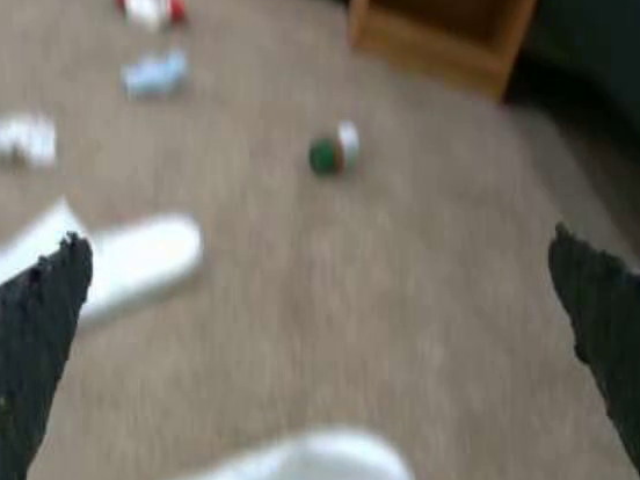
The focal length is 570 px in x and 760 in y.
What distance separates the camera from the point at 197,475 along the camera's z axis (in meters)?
0.498

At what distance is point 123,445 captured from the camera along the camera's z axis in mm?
496

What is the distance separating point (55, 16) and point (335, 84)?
57.9 cm

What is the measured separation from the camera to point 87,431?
0.493 meters

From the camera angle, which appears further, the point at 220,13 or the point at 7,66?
the point at 220,13

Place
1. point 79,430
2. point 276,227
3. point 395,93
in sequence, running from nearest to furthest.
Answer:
point 79,430 → point 276,227 → point 395,93

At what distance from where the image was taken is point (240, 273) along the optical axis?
71.3 cm

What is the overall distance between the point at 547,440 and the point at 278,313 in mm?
335

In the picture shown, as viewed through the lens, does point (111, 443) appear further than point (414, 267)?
No

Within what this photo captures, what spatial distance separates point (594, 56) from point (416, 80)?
1.308ft

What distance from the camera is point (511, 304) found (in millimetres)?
854

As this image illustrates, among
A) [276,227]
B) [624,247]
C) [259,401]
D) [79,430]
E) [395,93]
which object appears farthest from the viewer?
[395,93]

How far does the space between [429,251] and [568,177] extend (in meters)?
0.529

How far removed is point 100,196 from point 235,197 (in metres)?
0.192

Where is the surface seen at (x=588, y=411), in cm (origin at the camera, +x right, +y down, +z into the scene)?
(34.0, 16.4, 73.8)

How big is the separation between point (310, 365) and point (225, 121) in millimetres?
457

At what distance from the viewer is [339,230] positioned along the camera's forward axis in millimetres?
851

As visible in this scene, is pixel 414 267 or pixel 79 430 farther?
pixel 414 267

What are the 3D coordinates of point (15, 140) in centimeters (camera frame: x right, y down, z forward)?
(-40.8, -10.0, 72.8)

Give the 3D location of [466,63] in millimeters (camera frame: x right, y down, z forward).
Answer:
(363, -332, 1451)

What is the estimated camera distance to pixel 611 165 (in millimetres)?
1382

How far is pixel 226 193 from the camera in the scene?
828 millimetres

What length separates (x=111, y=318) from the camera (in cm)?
59.3
